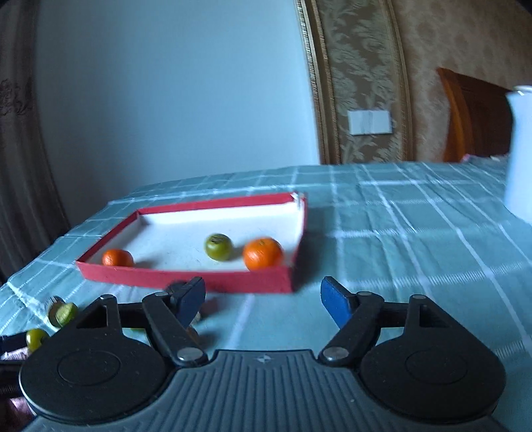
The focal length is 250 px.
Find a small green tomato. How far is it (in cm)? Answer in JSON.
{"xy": [218, 247], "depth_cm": 29.7}
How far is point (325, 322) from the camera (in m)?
0.198
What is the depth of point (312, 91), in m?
0.761
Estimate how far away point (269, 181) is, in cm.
59.2
